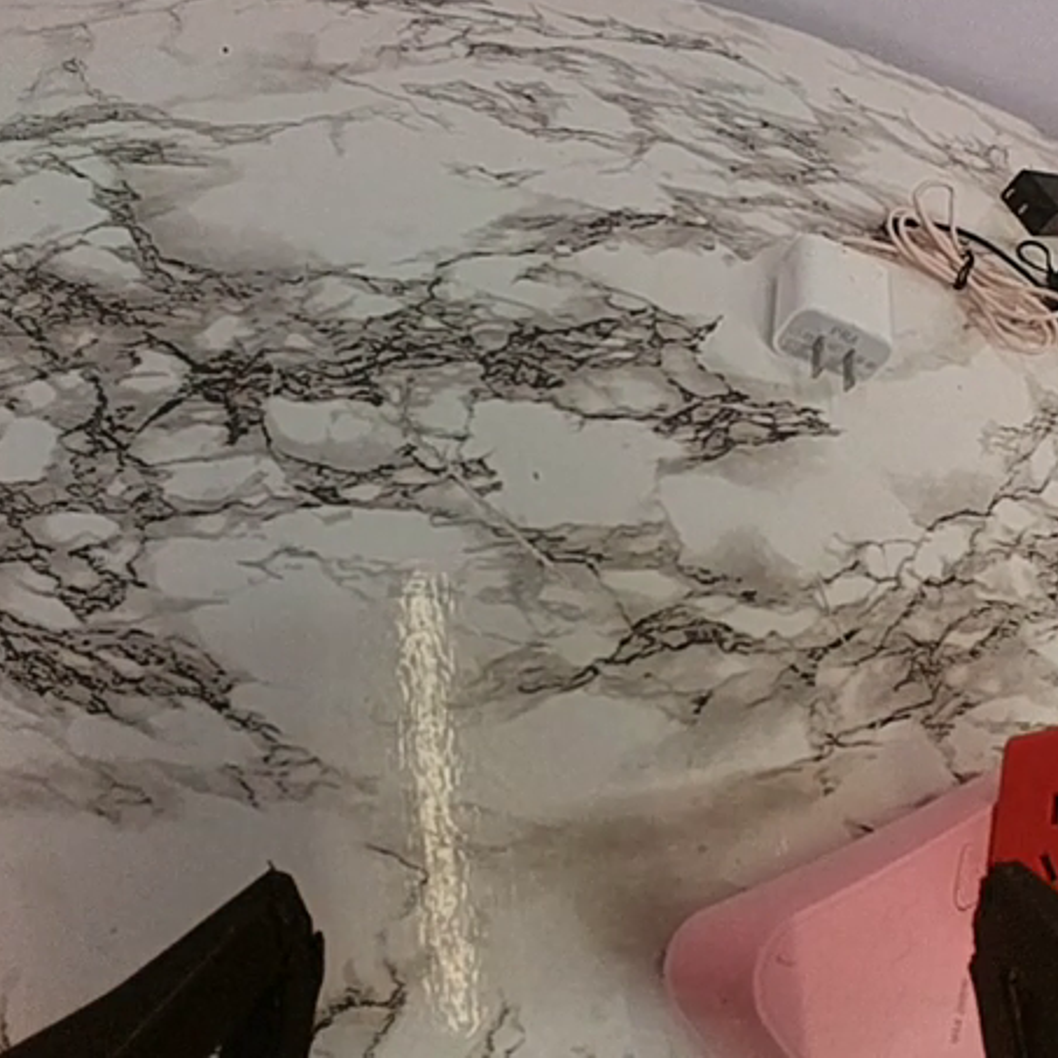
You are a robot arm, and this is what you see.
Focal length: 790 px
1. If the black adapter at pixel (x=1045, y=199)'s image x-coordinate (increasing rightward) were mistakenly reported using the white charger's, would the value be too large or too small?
too small
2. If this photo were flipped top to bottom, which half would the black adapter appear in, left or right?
right
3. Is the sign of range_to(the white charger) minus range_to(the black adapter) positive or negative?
negative
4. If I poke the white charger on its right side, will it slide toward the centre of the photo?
yes
